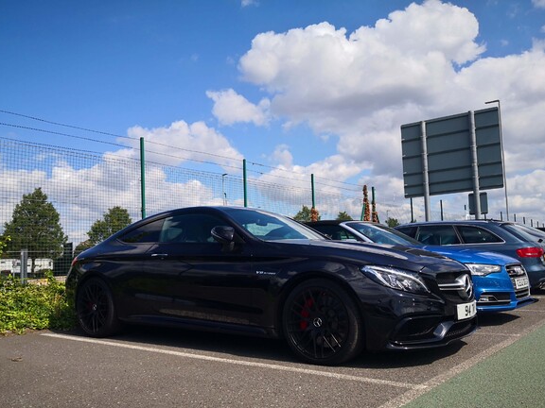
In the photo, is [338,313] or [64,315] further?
[64,315]

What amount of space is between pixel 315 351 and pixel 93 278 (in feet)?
10.2

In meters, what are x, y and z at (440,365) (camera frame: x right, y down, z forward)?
(1.39, 1.34, 4.38)

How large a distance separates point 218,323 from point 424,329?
1.94 meters

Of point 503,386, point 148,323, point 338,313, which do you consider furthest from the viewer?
point 148,323

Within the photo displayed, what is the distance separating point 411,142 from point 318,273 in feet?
44.6

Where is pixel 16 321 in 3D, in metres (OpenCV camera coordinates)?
(-3.26, 1.50, 6.64)

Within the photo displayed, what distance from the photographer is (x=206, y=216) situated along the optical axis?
5.70 metres

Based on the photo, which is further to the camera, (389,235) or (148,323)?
(389,235)

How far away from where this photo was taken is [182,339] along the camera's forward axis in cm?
587

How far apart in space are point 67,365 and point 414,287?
10.2ft

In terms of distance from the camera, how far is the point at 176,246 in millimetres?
5641

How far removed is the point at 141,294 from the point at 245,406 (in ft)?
8.78

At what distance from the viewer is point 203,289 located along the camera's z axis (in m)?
5.25

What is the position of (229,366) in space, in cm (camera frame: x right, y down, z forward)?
(-37, 140, 451)

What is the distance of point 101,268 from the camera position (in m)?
6.17

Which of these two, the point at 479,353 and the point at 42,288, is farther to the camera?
the point at 42,288

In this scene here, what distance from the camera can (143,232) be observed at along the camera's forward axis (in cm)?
617

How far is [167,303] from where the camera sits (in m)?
5.52

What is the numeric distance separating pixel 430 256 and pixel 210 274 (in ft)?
6.91

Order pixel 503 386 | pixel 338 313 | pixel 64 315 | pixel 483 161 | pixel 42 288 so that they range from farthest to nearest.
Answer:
pixel 483 161 > pixel 42 288 > pixel 64 315 > pixel 338 313 > pixel 503 386

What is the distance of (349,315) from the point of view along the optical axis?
4.35 m

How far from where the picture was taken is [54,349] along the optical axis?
17.7 ft
